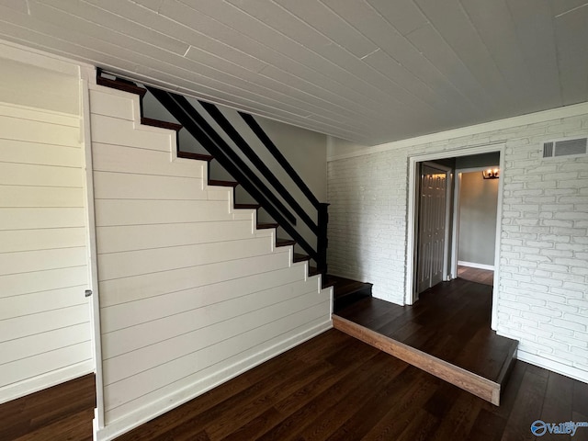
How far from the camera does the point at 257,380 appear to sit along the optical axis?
7.11 feet

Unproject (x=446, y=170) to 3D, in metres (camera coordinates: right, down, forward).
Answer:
(2.76, -0.91, 4.31)

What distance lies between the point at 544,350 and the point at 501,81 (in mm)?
2559

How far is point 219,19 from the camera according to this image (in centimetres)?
113

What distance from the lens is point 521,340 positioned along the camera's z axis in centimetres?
246

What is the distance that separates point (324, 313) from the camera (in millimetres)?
3023

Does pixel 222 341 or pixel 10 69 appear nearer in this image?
pixel 10 69

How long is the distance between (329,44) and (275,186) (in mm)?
1489

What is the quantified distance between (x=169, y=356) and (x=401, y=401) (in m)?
1.90

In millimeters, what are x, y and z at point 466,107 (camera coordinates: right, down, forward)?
(1580, -1041, 2174)

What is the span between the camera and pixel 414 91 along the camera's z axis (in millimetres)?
1866

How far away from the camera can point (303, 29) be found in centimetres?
120

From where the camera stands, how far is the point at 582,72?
1.60 metres

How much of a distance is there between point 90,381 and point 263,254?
76.1 inches

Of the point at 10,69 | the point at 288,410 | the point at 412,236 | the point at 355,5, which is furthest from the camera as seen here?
the point at 412,236

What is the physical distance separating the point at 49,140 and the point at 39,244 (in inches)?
35.6

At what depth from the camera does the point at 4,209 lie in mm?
1894

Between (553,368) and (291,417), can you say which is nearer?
(291,417)

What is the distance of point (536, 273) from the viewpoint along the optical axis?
2.36 meters

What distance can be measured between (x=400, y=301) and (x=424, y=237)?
1.16 metres

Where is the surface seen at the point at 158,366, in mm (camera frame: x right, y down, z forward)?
(-1022, 1098, 1787)

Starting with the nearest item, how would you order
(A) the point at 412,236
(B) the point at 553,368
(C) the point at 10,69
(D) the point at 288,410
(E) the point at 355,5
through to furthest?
1. (E) the point at 355,5
2. (C) the point at 10,69
3. (D) the point at 288,410
4. (B) the point at 553,368
5. (A) the point at 412,236
